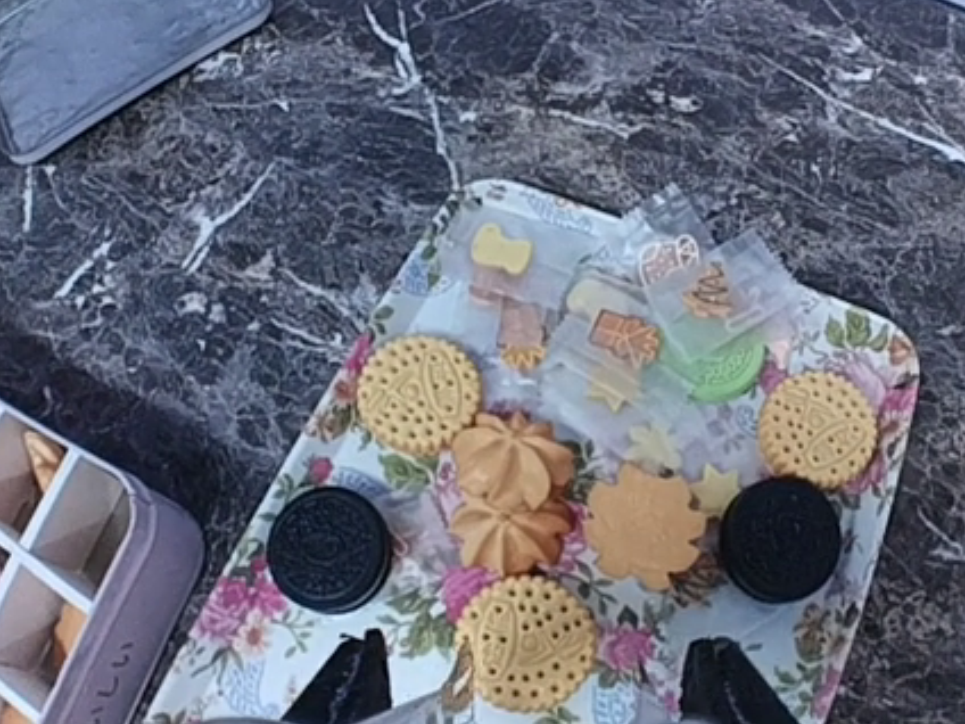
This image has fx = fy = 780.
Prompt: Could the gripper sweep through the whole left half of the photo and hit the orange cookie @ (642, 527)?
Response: no

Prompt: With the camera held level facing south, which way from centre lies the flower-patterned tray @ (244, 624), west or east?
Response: east

